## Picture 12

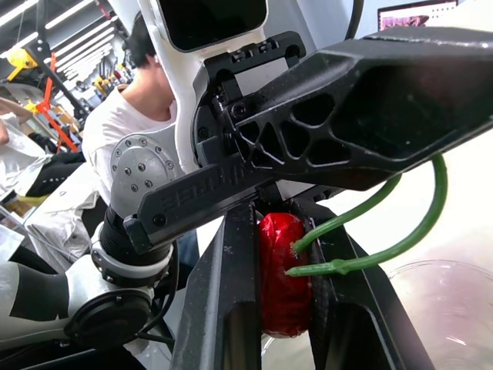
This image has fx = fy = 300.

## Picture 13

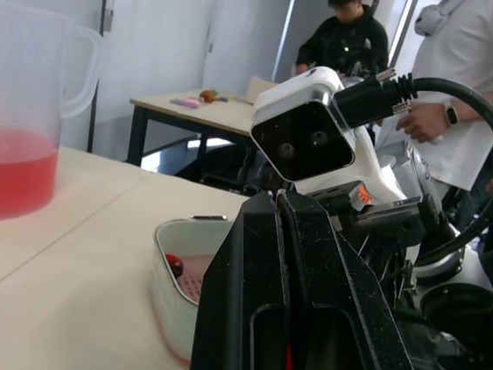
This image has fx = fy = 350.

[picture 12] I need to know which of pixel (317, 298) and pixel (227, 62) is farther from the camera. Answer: pixel (227, 62)
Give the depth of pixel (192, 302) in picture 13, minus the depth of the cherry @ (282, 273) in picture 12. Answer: 0.206 m
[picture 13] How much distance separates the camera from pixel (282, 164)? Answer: 0.160 m
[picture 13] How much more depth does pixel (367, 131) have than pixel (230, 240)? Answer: 0.097 m
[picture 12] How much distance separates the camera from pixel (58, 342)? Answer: 0.260 m
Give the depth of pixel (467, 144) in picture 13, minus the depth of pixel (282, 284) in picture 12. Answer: 0.849 m
